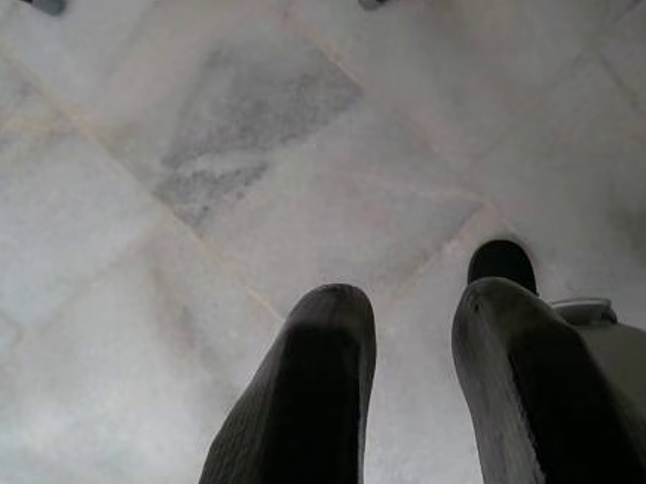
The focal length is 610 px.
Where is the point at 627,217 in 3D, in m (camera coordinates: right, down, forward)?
(0.323, -0.026, 0.622)

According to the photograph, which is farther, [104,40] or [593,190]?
[104,40]

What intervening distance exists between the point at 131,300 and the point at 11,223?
0.581 feet

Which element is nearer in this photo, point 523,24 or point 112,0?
point 523,24

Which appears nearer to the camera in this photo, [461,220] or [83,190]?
[461,220]

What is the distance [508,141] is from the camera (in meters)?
0.647

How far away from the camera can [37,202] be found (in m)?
0.746

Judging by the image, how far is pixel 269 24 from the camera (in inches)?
27.64

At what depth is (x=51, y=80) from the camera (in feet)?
2.458

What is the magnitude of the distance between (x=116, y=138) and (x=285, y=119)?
20.3 centimetres

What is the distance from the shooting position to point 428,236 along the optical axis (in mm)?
658

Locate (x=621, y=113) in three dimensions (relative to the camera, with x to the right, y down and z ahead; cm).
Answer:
(31.8, -13.7, 62.8)

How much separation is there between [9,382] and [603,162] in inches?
28.65

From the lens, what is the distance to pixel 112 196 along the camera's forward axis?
0.729 meters

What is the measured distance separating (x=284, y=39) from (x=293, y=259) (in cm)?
24.9

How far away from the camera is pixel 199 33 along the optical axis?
71.7 centimetres

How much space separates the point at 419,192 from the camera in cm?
66.2
